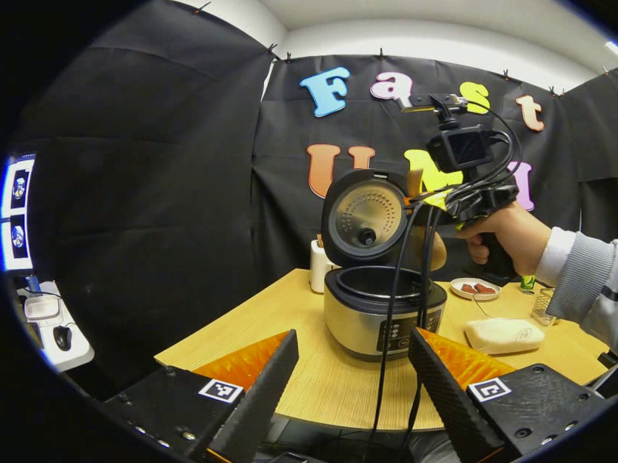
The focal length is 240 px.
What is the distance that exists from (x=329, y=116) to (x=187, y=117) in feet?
2.32

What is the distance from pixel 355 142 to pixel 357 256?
778mm

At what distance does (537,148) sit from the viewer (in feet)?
2.25

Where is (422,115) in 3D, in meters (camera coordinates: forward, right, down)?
(0.959, 0.542, -0.682)

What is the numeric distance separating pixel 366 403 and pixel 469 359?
27.9cm

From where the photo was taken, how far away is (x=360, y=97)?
104.9 cm

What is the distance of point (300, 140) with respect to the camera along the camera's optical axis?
112.6 centimetres

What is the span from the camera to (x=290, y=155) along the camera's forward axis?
113.6cm

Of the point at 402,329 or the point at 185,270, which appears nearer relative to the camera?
the point at 402,329

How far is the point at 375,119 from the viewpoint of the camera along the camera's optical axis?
1037 millimetres

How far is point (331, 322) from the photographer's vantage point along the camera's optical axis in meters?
0.43

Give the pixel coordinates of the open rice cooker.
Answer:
[382,314]

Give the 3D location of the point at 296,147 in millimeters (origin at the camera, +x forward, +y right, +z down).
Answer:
(1130, -81, -482)

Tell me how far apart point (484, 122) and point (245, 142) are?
1.22m

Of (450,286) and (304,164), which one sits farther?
(304,164)

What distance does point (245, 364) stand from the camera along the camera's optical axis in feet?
0.33

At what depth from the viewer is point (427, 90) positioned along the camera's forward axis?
93.3 centimetres

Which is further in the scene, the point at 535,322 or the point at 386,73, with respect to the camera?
the point at 386,73
